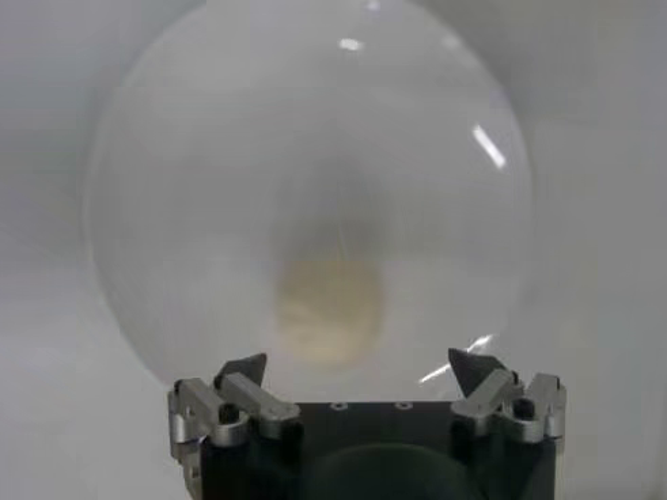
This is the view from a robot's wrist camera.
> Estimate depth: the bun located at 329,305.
That's 337 mm.
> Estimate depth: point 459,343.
That's 356 mm.
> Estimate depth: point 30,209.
That's 286 mm.
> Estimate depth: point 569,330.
That's 399 mm.
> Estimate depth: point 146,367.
That's 289 mm.
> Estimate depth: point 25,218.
That's 286 mm.
